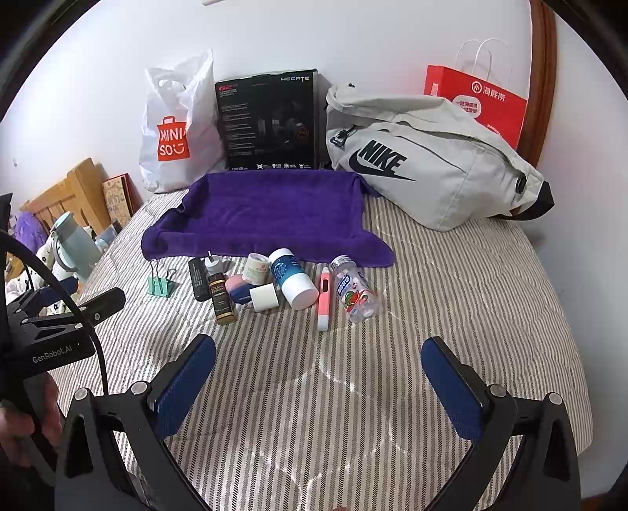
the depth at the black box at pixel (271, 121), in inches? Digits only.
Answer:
16.9
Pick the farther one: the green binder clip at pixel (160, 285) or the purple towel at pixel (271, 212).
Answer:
purple towel
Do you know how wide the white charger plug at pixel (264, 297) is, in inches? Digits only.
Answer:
1.1
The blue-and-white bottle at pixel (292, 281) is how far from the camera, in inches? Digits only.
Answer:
10.6
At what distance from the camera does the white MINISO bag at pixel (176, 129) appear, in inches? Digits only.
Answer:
14.7
